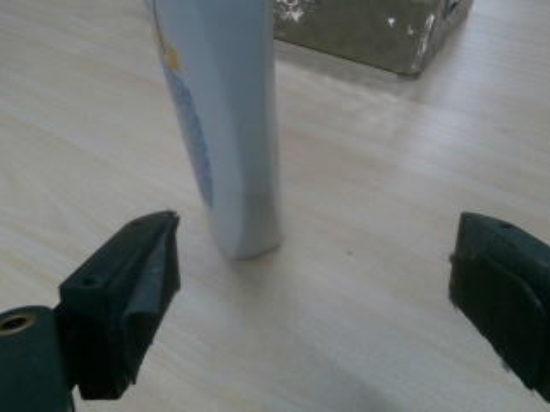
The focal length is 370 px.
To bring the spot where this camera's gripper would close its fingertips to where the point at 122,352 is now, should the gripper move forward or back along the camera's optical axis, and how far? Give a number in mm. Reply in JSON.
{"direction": "back", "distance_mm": 44}

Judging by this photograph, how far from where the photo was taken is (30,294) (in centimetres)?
17.2

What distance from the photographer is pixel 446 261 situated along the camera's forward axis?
0.176 metres

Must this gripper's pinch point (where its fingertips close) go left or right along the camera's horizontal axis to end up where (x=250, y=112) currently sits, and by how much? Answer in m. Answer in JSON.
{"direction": "left", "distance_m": 0.017}

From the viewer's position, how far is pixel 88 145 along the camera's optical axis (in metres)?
0.238

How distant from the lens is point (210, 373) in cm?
14.7

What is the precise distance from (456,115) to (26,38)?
0.367 m

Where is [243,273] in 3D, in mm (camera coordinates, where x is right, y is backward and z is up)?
(-15, -175, -32)

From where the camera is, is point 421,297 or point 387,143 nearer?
point 421,297

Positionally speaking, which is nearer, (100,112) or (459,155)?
(459,155)

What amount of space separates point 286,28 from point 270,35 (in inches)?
8.73

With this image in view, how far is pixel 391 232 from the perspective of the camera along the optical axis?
0.187m

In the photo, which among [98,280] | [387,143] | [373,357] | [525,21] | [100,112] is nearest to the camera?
[98,280]

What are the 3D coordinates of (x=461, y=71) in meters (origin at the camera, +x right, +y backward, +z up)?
(0.141, -0.278, 0.102)

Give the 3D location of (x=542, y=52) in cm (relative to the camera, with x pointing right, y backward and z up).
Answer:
(21.3, -29.3, 12.3)

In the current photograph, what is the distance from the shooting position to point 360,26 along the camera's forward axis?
261 mm

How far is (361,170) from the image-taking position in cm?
21.5

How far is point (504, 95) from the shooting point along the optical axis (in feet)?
0.847

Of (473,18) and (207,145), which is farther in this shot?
(473,18)

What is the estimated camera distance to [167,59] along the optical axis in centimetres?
10.7

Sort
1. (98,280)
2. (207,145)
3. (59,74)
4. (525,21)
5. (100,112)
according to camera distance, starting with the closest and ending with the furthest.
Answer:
1. (98,280)
2. (207,145)
3. (100,112)
4. (59,74)
5. (525,21)

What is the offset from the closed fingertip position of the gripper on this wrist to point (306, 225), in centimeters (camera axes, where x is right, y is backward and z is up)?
(0.6, -7.9, -0.2)

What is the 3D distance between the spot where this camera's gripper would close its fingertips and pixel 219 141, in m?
0.039

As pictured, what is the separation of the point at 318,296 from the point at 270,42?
0.110m

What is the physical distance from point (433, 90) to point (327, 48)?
86 mm

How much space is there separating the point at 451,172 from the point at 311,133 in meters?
0.086

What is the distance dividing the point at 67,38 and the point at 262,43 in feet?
1.035
